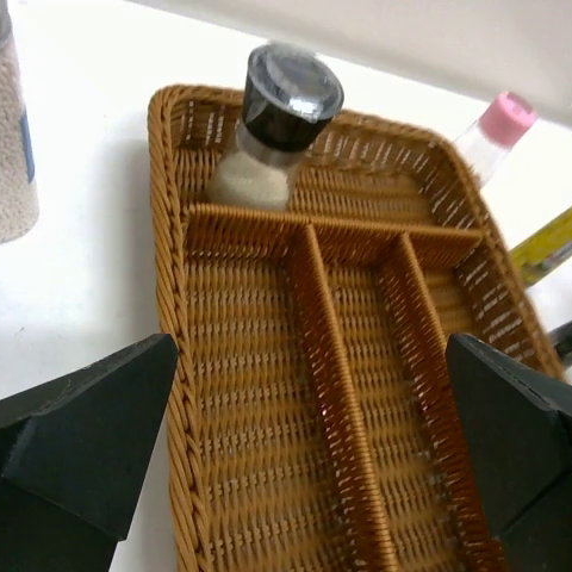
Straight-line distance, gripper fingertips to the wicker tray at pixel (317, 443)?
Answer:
The gap is 18 cm.
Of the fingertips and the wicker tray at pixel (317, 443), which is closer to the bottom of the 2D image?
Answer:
The wicker tray at pixel (317, 443) is closer to the bottom edge than the fingertips.
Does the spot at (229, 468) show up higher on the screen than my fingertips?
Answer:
No.
